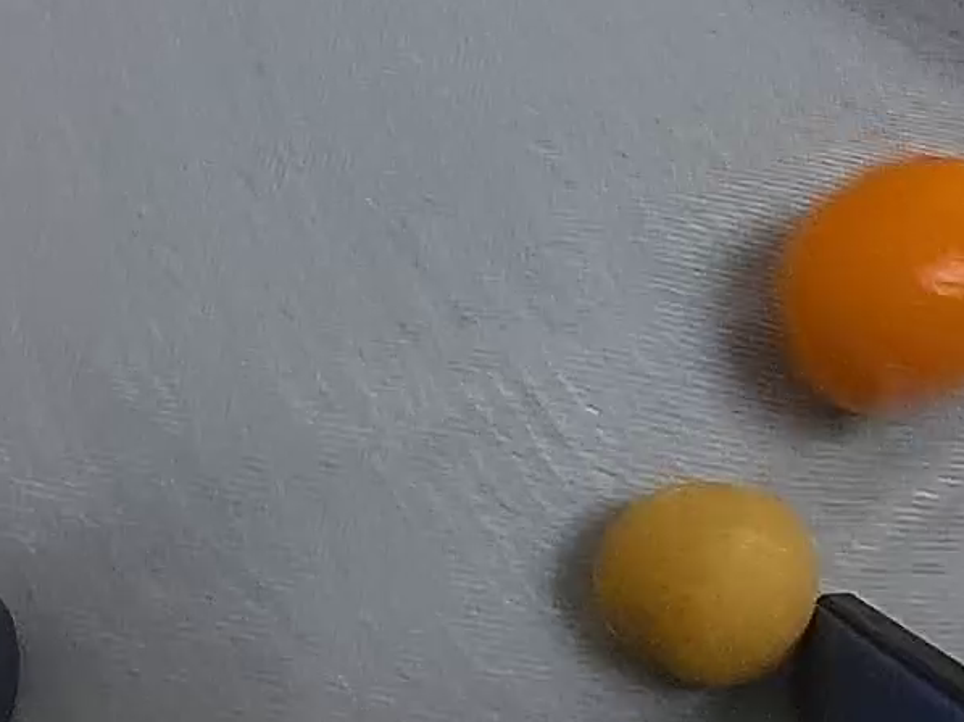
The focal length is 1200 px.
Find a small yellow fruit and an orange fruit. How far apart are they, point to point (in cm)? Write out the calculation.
Small yellow fruit: pixel (708, 582), depth ≈ 13.6 cm
Orange fruit: pixel (909, 300), depth ≈ 14.4 cm
Gap in the image plane ≈ 4.4 cm
Depth gap = 14.4 - 13.6 = 0.8 cm
Straight-line distance = √(gap in the image plane² + depth gap²) = √(4.4² + 0.8²) = 4.5 cm
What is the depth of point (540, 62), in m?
0.190
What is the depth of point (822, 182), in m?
0.175
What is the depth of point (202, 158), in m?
0.184
